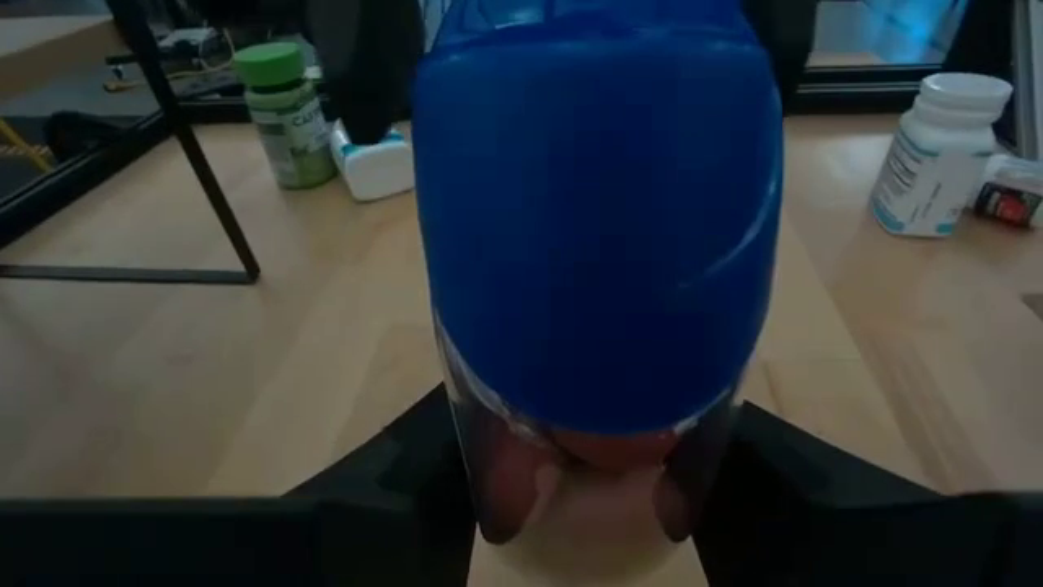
Question: Check the length of the cap located at (269, 64). A rough figure will do. Don't use digits.
Answer: Forty-three millimetres

Question: I'd like the distance from the camera to the cap located at (269, 64). A rough figure will do. Don't use digits.
Answer: Three hundred fifty-six millimetres

